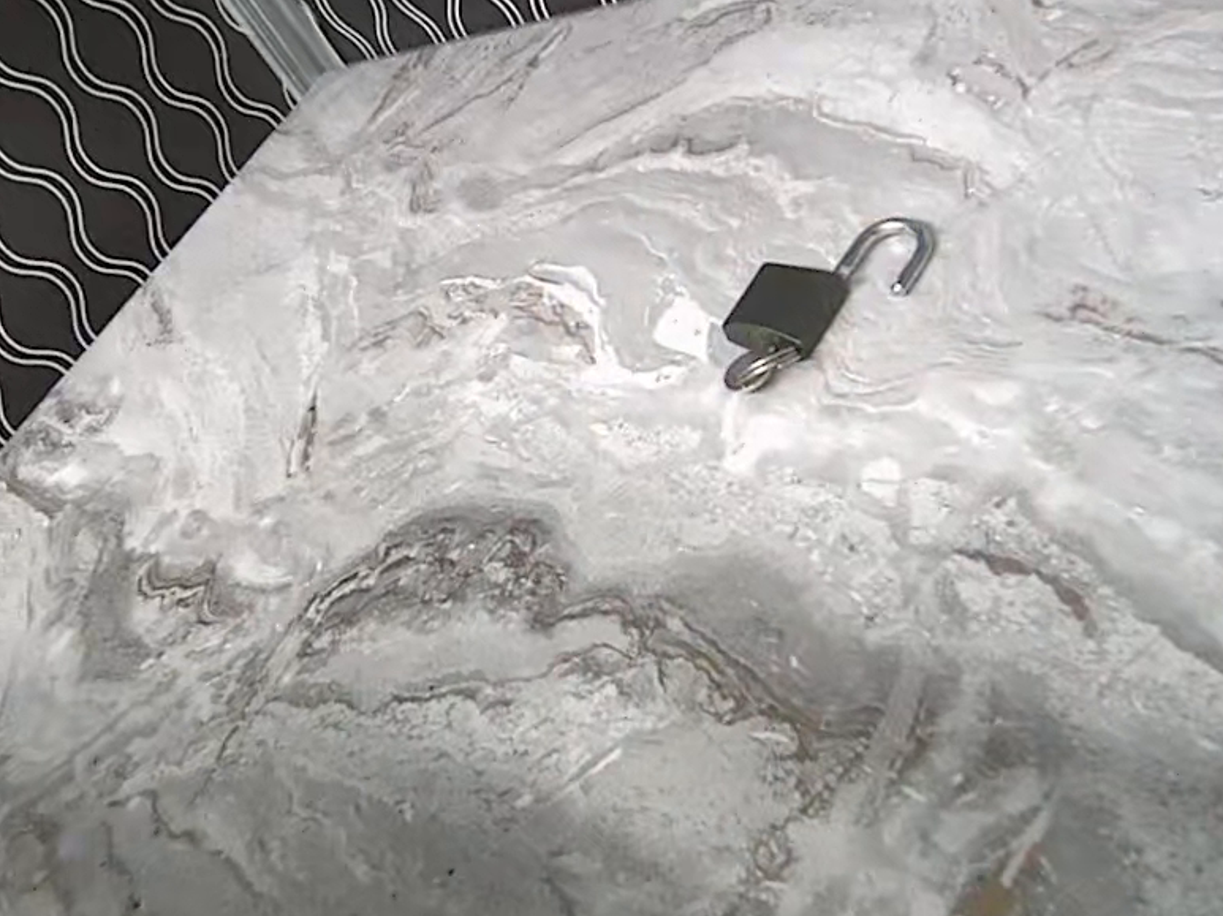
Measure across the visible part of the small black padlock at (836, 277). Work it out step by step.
Actual size ~ 7.5 cm
Edges: (731, 349), (920, 222)
Size in pixels = sqrt((920 - 731)**2 + (349 - 222)**2) = 228 px
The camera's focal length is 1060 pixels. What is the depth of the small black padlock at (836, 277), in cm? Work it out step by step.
Distance from the camera = focal length * actual size / size in pixels = 1060 * 7.5 / 228 = 34.9 cm
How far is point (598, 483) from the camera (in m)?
0.355
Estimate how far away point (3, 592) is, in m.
0.529
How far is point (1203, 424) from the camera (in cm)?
25.7
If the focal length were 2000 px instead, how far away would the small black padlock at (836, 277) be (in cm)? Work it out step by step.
Distance from the camera = focal length * actual size / size in pixels = 2000 * 7.5 / 228 = 65.8 cm
